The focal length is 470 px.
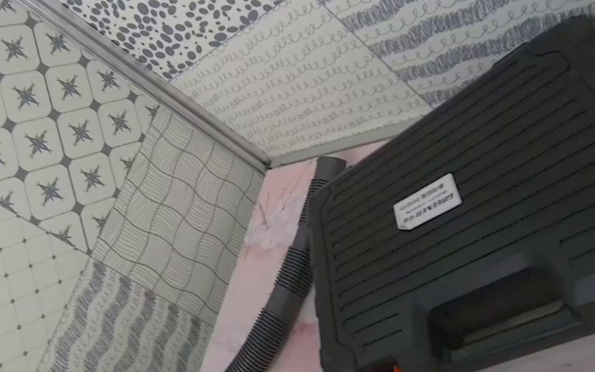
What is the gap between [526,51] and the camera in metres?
0.581

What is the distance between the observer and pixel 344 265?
61.1 cm

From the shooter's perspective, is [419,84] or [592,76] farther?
[419,84]

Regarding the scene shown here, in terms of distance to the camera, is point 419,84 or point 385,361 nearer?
point 385,361

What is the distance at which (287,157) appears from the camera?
1002mm

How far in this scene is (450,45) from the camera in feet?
2.149

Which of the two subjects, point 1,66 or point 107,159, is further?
point 107,159

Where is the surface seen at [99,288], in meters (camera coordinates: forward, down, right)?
(0.784, 0.171, -0.350)

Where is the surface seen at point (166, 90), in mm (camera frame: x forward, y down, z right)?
(909, -178, -264)

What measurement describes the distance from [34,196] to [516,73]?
27.21 inches

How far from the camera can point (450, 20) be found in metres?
0.622

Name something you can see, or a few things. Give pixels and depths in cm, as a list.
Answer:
- black ribbed case (526, 217): 49.2 cm

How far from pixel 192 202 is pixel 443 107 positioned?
504mm

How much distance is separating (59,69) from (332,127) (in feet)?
1.652

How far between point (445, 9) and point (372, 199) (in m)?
0.221

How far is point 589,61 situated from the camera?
0.526 metres

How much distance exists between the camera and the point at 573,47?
54.6 cm

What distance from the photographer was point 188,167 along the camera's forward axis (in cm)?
94.5
